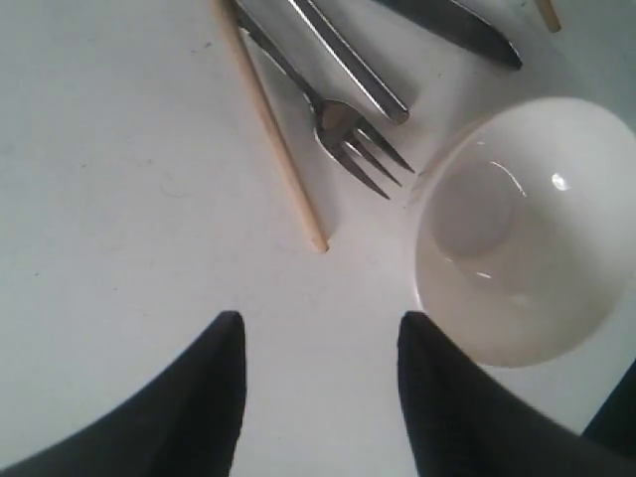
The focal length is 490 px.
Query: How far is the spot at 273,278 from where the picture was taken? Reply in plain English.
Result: 224 mm from the camera.
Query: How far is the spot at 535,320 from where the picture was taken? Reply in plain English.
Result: 237 mm from the camera.
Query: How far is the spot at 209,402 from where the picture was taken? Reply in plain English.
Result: 85 mm from the camera.
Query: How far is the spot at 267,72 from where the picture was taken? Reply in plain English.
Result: 208 mm from the camera.
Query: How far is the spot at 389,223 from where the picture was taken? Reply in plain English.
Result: 236 mm from the camera.
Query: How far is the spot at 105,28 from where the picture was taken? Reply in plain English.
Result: 186 mm from the camera.
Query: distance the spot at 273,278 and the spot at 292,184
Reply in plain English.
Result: Looks like 44 mm.
